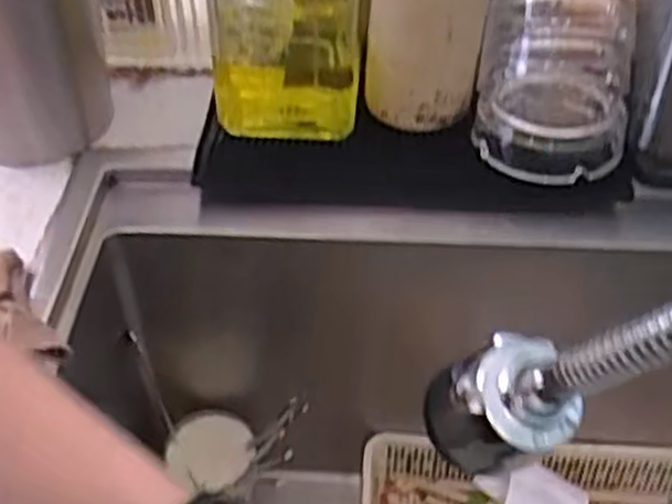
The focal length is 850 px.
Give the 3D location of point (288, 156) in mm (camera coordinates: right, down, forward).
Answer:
(-35, -70, 627)

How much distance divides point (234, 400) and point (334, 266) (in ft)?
0.622

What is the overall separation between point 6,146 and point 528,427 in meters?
0.433

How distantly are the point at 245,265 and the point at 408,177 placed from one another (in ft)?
0.431

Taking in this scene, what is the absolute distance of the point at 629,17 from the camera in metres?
0.581

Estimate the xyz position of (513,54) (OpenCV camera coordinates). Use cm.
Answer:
(12.1, -13.5, 59.0)

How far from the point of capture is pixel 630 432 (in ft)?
2.350

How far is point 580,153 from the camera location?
57.0cm

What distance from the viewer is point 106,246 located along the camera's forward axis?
0.581 m

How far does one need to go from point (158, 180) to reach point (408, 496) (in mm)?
361

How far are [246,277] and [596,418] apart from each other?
0.323m

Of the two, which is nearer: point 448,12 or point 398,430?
point 448,12

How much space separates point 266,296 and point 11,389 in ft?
1.046

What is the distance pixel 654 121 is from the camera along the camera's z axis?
0.576 m

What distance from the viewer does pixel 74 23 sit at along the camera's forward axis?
565 mm

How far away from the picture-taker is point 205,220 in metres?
0.584

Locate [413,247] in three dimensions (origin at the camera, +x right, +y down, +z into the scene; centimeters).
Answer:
(5.2, -0.3, 58.0)

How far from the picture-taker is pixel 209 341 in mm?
679

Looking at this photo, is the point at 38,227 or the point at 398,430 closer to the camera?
the point at 38,227

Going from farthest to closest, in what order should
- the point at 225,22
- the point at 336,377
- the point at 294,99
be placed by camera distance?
1. the point at 336,377
2. the point at 294,99
3. the point at 225,22

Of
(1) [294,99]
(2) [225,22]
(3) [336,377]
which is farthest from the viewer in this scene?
(3) [336,377]

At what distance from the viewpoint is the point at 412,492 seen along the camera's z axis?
0.752 meters
